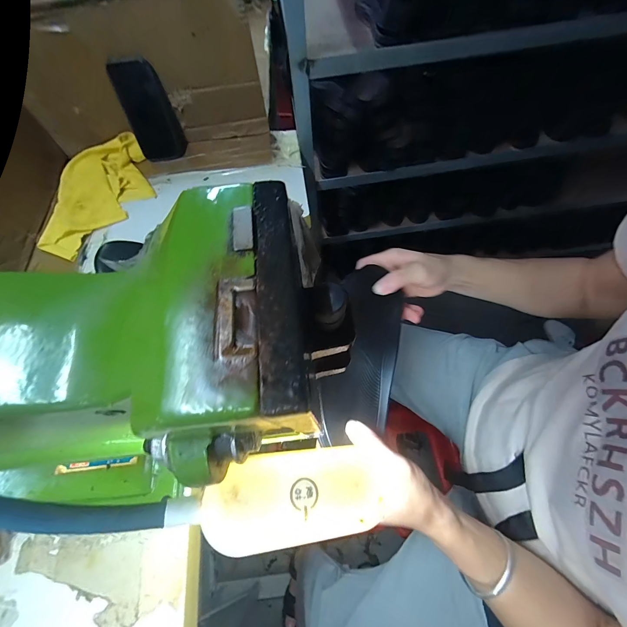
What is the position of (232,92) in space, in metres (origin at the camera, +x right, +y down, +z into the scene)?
(-0.176, -0.478, 0.619)

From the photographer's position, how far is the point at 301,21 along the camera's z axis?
1.525 ft

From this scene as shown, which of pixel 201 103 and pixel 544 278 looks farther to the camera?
pixel 201 103

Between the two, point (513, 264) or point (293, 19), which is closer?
point (513, 264)

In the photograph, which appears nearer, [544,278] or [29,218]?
[544,278]

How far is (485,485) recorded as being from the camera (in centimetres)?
38.4

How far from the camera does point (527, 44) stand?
50.4 centimetres

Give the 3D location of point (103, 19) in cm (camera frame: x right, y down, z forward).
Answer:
(-38.0, -53.4, 52.0)

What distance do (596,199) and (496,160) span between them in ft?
1.52

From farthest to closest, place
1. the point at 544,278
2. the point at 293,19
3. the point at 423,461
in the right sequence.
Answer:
the point at 423,461 > the point at 293,19 > the point at 544,278

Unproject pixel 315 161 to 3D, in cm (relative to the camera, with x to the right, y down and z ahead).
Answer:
(0.4, -37.1, 69.9)

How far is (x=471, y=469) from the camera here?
0.41m

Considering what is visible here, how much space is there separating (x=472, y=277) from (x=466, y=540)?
0.28 metres

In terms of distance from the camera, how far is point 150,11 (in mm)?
511

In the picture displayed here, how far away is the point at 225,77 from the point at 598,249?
1.37m

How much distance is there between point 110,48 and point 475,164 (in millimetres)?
827

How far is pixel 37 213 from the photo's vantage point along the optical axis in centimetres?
59.8

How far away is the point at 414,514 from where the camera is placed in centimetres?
24.6

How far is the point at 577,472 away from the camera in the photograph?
0.24 m

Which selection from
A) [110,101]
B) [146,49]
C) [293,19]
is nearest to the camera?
[293,19]

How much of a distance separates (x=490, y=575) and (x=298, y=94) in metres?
0.76

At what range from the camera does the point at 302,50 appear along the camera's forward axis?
49.8 centimetres

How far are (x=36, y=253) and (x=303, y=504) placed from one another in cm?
74.7
